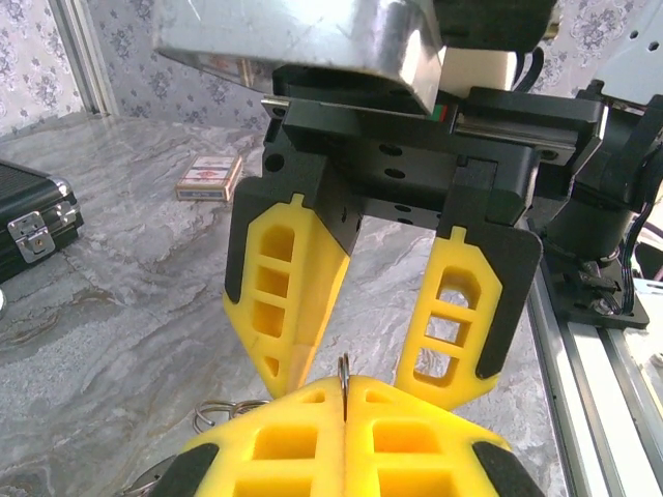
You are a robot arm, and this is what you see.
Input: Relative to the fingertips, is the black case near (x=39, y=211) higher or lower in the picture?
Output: Higher.
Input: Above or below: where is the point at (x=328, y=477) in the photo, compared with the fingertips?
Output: Below.
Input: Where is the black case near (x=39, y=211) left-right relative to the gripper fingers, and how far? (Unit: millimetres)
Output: 259mm left.
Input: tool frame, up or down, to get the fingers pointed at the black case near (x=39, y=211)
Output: Down.
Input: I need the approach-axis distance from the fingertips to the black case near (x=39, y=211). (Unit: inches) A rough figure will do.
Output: ~10in.
